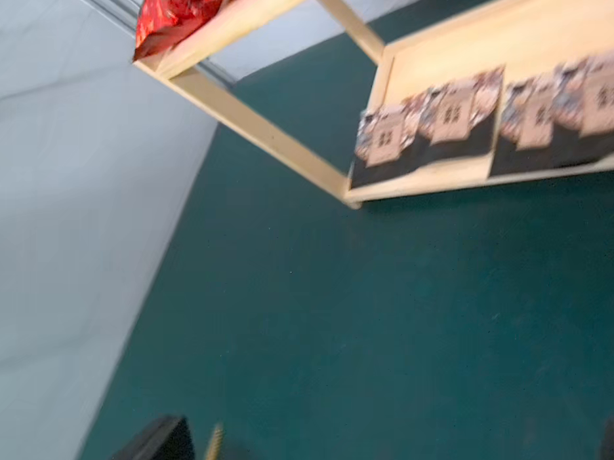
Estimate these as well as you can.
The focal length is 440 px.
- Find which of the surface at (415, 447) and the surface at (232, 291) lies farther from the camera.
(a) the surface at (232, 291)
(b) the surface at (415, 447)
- (a)
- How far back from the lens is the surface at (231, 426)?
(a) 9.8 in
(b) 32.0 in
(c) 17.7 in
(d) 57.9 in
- (c)
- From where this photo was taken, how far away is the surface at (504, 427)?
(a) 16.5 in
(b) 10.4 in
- (b)
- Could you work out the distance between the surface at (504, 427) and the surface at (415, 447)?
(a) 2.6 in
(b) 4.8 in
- (a)
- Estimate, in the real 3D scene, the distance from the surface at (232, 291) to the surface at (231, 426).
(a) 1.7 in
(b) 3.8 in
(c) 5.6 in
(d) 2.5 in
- (c)
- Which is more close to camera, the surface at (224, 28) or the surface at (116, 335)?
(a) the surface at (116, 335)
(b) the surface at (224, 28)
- (b)
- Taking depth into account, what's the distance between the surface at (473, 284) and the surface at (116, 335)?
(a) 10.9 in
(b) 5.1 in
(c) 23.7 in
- (c)
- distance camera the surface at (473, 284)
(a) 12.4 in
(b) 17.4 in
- (a)
